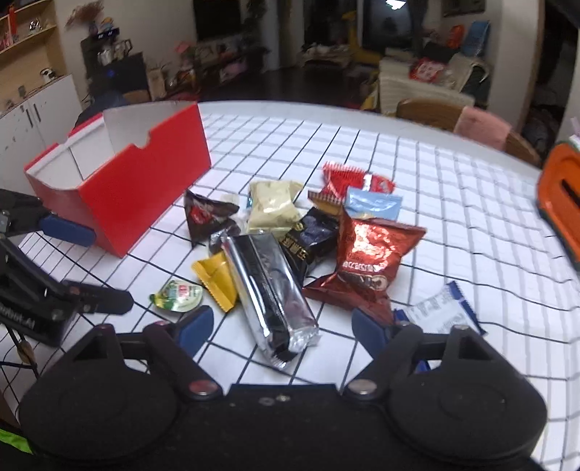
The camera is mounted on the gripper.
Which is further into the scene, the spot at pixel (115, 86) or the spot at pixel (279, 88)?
the spot at pixel (279, 88)
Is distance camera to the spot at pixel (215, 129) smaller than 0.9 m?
yes
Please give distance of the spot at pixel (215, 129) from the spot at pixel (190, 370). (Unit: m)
0.5 m
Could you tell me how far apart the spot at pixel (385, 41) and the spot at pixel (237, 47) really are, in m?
2.5 m
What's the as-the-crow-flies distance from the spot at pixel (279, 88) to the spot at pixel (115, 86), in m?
2.1 m
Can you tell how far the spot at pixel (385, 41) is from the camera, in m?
3.4 m
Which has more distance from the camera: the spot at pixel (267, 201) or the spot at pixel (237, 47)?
the spot at pixel (237, 47)
